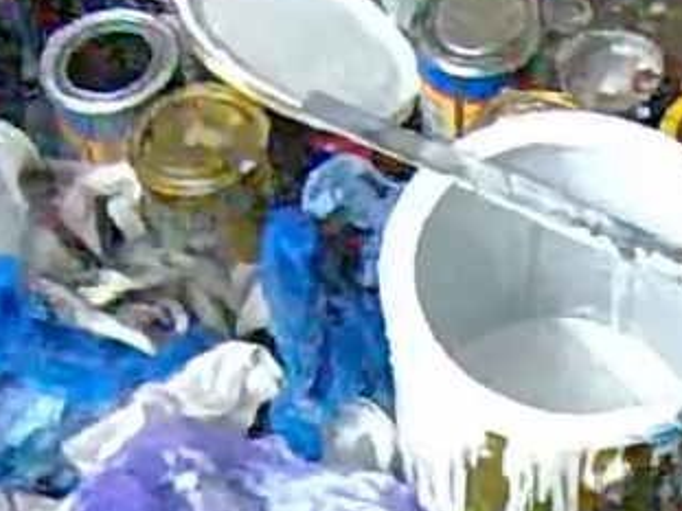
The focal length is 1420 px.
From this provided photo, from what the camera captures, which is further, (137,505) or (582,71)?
(582,71)

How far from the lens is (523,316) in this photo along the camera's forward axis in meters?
0.80

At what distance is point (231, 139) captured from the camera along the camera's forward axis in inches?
29.54

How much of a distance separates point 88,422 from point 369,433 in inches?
5.91

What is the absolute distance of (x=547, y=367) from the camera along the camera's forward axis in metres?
0.81

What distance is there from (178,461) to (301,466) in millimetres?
61

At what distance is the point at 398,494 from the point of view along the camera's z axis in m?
0.72

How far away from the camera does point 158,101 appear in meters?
0.78

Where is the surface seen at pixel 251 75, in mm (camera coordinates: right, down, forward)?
(-47, -96, 762)

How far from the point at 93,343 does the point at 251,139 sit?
0.431 ft

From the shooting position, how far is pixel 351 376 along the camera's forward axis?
78.7 cm

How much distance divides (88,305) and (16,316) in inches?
1.37

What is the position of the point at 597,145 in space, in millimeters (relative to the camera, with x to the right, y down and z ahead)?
(117, -50, 642)

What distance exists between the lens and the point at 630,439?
570 mm

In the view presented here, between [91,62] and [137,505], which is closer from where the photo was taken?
[137,505]

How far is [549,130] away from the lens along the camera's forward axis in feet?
2.11

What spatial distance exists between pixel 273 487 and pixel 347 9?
0.986 ft

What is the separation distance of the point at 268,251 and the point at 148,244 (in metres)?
0.07

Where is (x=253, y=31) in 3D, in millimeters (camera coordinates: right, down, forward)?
(-49, -126, 804)

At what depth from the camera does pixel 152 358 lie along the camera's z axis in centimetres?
74.5
